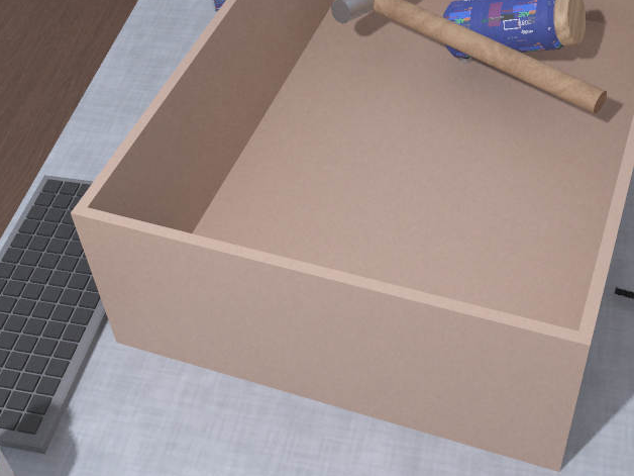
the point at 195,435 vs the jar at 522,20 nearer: The point at 195,435
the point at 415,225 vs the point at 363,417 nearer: The point at 363,417
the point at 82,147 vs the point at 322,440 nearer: The point at 322,440
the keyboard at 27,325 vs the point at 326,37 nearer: The keyboard at 27,325
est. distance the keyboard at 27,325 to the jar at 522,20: 581 millimetres
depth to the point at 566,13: 1013 millimetres
